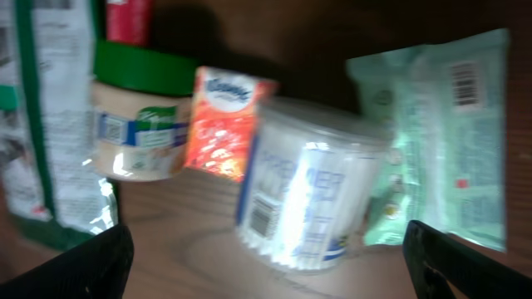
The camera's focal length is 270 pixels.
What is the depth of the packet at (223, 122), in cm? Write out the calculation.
Physical size ~ 7.1 cm
Opposite edges: (209, 172), (238, 73)
Apparent size = sqrt((238 - 209)**2 + (172 - 73)**2) = 103 px
Distance = focal length * physical size / apparent size = 270 * 7.1 / 103 = 18.6 cm
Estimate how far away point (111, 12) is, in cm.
20.4
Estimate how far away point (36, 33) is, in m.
0.22
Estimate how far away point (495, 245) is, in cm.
17.4
